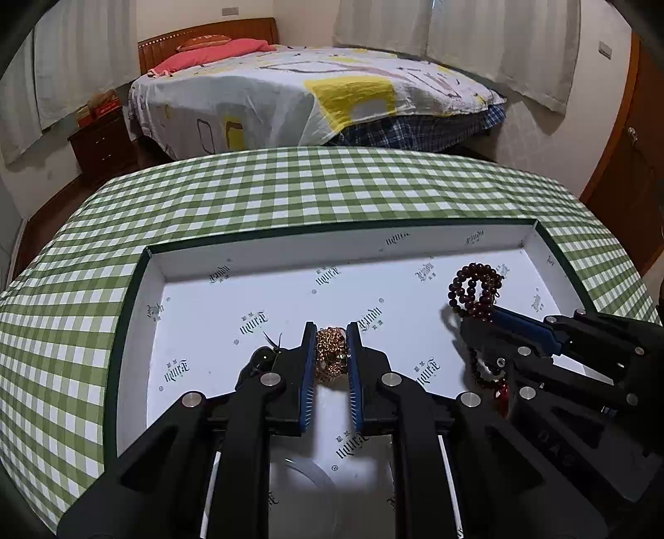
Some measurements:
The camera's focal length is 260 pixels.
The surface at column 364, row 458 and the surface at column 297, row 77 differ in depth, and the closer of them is the surface at column 364, row 458.
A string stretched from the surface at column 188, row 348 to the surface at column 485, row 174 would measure 43.5 centimeters.
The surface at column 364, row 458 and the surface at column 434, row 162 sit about 37.6 centimeters from each other.
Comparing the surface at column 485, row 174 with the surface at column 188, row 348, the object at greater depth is the surface at column 485, row 174.
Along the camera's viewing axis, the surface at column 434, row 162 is 34.1 centimeters out.
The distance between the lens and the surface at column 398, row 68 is 68.9 centimeters.
